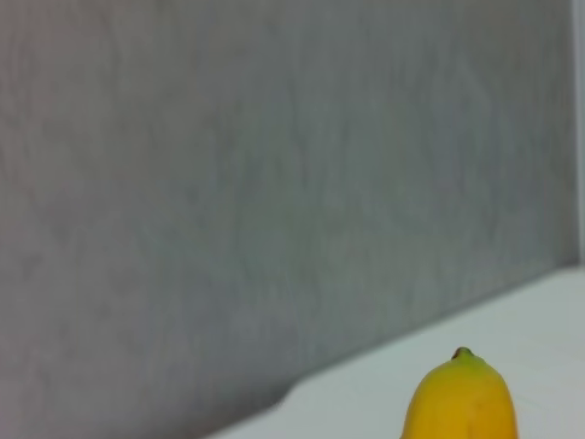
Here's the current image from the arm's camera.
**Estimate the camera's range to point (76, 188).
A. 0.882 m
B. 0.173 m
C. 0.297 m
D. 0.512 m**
D

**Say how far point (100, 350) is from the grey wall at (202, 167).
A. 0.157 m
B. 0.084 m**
A

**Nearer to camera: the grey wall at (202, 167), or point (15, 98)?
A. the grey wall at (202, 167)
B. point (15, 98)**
B

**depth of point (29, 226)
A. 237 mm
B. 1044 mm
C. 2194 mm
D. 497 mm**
D

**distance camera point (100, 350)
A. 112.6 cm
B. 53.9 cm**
B

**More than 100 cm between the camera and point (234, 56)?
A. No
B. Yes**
A

